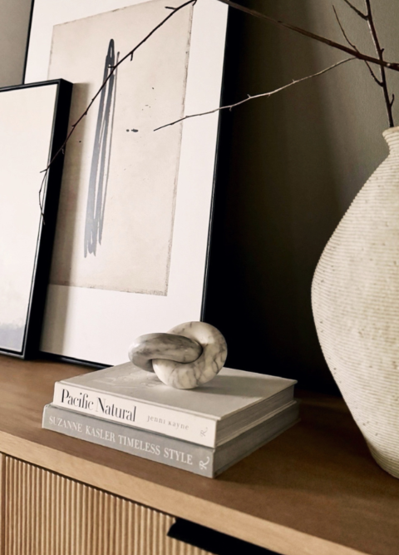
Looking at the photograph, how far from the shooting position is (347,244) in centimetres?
58

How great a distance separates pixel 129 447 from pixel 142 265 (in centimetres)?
41

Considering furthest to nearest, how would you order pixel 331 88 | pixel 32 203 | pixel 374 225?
pixel 32 203
pixel 331 88
pixel 374 225

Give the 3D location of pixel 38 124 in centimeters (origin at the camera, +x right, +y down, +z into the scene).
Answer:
(-34, -32, 116)

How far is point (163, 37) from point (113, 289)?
481mm

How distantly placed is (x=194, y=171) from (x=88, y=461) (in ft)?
1.66

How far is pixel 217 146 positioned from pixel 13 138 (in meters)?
0.52

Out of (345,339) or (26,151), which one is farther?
(26,151)

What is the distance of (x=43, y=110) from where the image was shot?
1.16m

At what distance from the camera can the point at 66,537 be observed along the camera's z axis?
69cm

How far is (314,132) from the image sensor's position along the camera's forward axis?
3.05 ft

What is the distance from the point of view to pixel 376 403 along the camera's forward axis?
0.56 metres

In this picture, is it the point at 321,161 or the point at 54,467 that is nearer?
the point at 54,467

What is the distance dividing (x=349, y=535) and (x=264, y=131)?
2.25 ft

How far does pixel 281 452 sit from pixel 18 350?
64cm

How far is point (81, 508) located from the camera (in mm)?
676

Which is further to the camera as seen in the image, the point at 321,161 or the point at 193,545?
the point at 321,161

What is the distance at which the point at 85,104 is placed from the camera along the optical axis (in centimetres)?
113

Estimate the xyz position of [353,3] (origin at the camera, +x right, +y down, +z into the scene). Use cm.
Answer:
(26, -46, 88)

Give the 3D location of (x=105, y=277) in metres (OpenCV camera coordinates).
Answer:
(-0.18, 0.00, 1.06)

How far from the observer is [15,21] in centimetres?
135

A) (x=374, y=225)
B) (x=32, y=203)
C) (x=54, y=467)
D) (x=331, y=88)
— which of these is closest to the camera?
(x=374, y=225)

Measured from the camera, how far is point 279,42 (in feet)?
3.14
